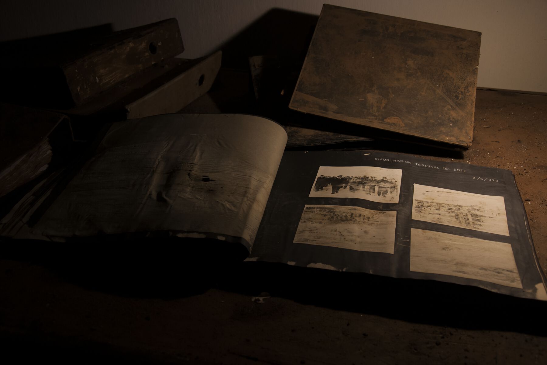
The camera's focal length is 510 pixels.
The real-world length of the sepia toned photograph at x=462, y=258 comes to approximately 4.9 inches.
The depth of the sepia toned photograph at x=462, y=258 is 23.2 inches.
